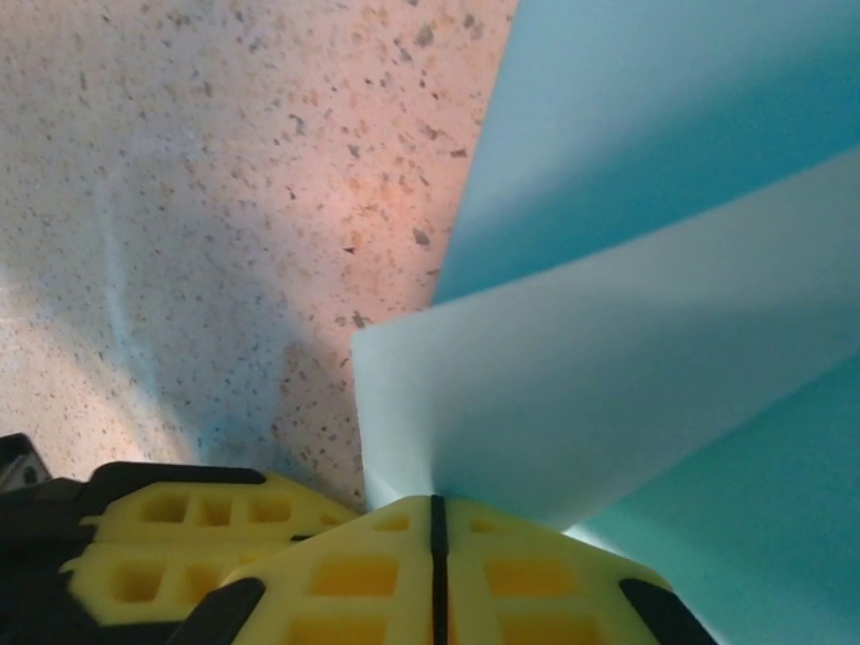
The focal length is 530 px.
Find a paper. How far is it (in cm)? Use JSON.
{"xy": [539, 395], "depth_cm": 8.5}
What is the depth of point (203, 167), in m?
0.140
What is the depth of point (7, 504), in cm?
11.4
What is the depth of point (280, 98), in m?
0.116
